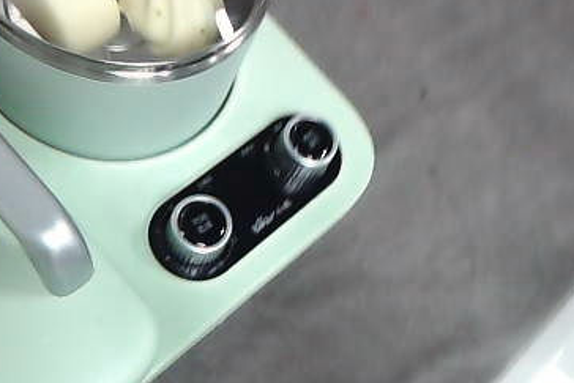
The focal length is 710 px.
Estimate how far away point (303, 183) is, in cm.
41.2
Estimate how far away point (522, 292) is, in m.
0.493
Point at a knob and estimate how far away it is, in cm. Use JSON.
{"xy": [199, 230], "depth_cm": 37.2}
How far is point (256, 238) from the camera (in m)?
0.395
